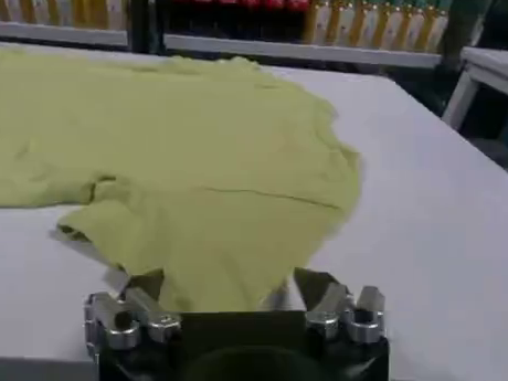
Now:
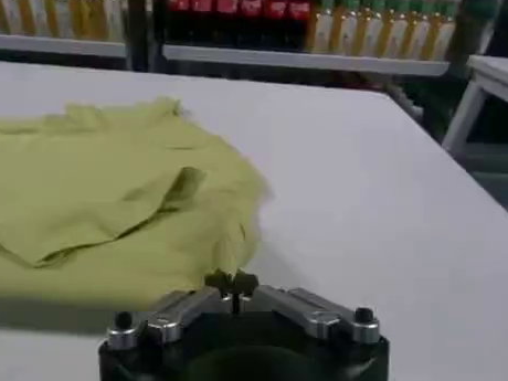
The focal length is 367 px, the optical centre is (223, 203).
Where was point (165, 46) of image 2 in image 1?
[165, 36]
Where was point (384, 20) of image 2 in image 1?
[381, 12]
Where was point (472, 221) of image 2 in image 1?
[481, 188]
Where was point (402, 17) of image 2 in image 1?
[397, 9]
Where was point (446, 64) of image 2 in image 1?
[439, 56]
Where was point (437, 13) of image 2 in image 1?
[431, 7]
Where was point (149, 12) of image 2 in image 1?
[152, 3]
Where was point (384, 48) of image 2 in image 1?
[380, 39]
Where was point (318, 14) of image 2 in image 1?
[317, 6]
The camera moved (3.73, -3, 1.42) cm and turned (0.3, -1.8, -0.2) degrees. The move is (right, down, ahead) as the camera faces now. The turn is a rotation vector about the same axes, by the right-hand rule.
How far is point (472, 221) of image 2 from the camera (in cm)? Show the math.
Same point in image 1: (481, 188)
Lens distortion: small
Without the rotation = (481, 188) rotated by (-0.3, 1.8, 0.2) degrees = (499, 191)
Shift in y = 191 - 221 = -30 px
Pixels from centre = 191 - 203 = -12 px
Depth = (focal length * move down - pixels from centre * move ahead) / shift = (367 * (-3) - (-12) * 1.42) / (-30) = (-1101 - (-17.04)) / (-30) = -1083.96 / (-30) = 36.1 cm
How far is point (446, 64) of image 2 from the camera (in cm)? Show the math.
Same point in image 1: (439, 56)
Lens distortion: small
Without the rotation = (439, 56) rotated by (-0.3, 1.8, 0.2) degrees = (455, 56)
Shift in x = 455 - 446 = 9 px, too small to triangulate
Estimated depth: about 113.3 cm
